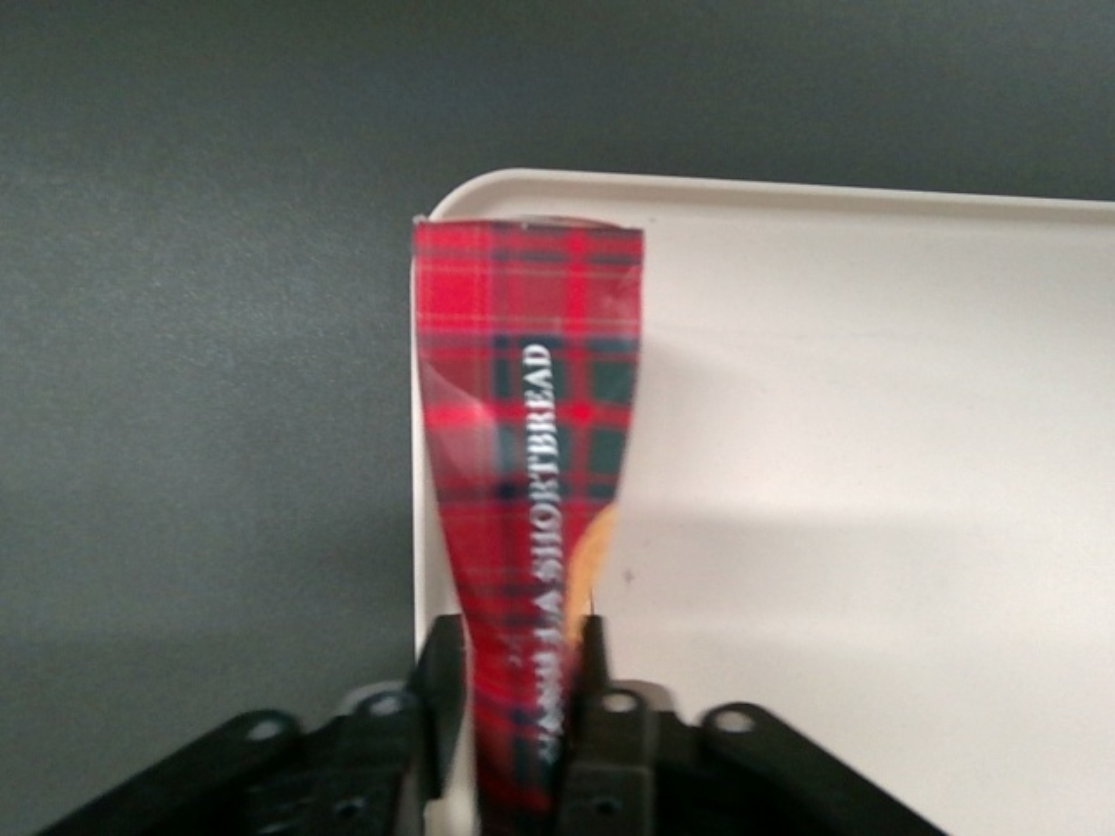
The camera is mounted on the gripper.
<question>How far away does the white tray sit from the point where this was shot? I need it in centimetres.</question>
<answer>approximately 23.3cm</answer>
